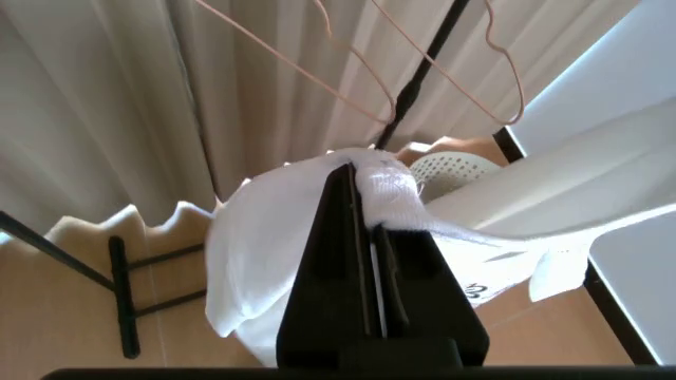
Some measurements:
Q1. From the camera's point of view, which is nearer: the point at x=304, y=58 or the point at x=648, y=79?
A1. The point at x=304, y=58

Q2. camera to the point at x=548, y=35 distance pls
(Unit: mm)
A2. 1119 mm

Q3. How far does the camera sit from the point at x=310, y=105, in mm?
A3. 1045 mm

Q4. Please estimate how far the point at x=83, y=344 lies from the point at x=402, y=34. (Unit: mm)
A4. 1310 mm

Q5. Is the point at x=402, y=34 further back in the scene than the point at x=170, y=170? Reply YES or NO.
A5. NO

Q6. Depth estimate for the point at x=83, y=344, please. (Unit: mm)
A6. 1059 mm

Q7. Estimate the distance that separates the point at x=304, y=58 and the point at x=310, y=105. (Unit: mm)
A7. 200 mm

